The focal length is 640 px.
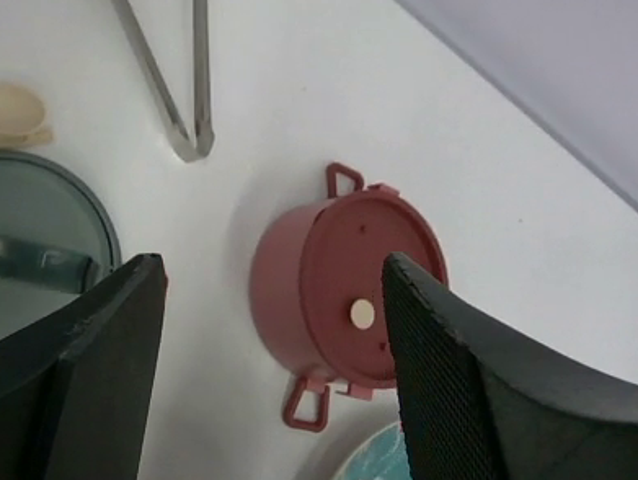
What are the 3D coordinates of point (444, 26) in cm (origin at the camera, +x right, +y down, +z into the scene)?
(13.2, -22.5, 67.0)

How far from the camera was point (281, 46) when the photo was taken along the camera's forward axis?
21.14 inches

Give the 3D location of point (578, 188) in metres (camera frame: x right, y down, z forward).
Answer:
(0.313, -0.063, 0.795)

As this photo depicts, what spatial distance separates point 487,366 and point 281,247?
0.386m

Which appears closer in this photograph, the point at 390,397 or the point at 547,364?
the point at 547,364

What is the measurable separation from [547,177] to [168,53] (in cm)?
48.1

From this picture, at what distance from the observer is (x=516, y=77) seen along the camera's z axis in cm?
72.4

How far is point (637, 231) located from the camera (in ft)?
2.856

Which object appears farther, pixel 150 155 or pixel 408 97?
pixel 408 97

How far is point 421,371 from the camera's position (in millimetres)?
115

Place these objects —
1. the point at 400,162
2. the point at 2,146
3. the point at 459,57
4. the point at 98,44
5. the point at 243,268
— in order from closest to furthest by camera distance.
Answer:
the point at 2,146, the point at 98,44, the point at 243,268, the point at 400,162, the point at 459,57

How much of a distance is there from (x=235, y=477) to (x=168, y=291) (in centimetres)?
14.1

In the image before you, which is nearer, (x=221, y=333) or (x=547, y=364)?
(x=547, y=364)

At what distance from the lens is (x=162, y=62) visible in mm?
464

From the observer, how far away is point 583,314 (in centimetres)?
76.4

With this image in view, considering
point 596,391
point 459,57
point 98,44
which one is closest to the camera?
point 596,391

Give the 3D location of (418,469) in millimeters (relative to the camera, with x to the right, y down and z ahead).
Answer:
(18, 41, 121)

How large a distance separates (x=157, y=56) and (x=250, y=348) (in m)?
0.230

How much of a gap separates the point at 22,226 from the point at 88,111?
0.096m

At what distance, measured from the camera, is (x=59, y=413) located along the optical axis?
80mm

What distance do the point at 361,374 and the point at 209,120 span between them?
220 millimetres

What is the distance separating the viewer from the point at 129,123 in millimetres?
443

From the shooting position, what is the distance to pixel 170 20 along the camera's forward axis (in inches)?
18.58
